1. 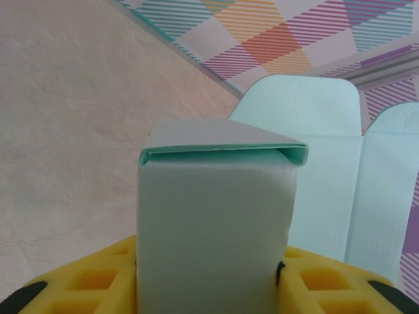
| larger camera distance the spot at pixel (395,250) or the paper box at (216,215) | spot at pixel (395,250) |
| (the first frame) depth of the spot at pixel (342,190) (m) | 0.184 |
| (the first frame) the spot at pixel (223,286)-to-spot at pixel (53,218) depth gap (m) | 0.176 |
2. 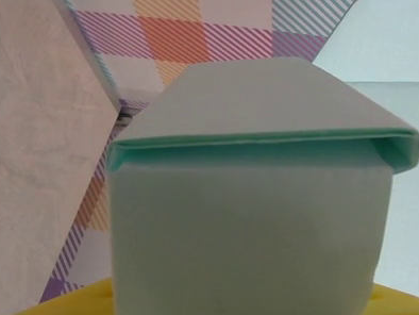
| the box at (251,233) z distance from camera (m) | 0.060 |
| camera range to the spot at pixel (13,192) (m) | 0.491 |
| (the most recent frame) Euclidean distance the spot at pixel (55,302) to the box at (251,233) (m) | 0.040 |
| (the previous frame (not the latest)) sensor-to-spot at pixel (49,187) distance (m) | 0.247 |
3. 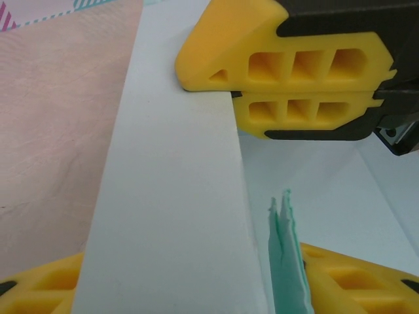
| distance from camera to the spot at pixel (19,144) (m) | 0.207 |
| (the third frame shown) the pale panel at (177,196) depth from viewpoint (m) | 0.061 |
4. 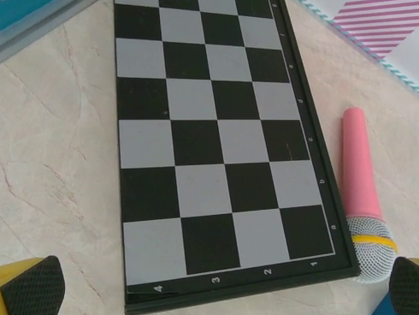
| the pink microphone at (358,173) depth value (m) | 0.314 |
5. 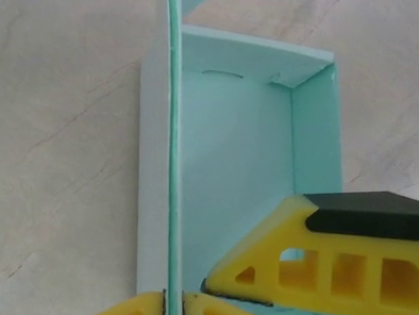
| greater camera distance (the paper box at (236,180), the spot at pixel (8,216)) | paper box at (236,180) |
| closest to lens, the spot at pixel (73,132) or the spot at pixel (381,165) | spot at pixel (73,132) |
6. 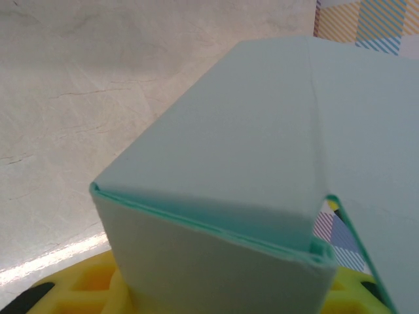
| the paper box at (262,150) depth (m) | 0.063 |
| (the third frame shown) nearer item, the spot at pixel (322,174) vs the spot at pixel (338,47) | spot at pixel (338,47) |
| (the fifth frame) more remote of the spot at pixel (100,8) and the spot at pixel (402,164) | spot at pixel (402,164) |
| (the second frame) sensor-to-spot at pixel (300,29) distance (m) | 0.486 |
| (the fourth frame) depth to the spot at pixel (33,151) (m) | 0.275 |
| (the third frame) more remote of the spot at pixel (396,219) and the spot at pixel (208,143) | spot at pixel (396,219) |
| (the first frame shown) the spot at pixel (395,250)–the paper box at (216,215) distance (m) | 0.193 |
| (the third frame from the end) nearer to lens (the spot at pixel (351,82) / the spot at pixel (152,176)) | spot at pixel (152,176) |
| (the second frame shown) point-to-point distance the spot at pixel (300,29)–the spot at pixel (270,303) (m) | 0.467 |
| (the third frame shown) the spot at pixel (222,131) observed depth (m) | 0.073 |
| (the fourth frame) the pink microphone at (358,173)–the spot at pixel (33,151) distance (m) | 0.287 |
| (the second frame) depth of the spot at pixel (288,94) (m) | 0.080 |
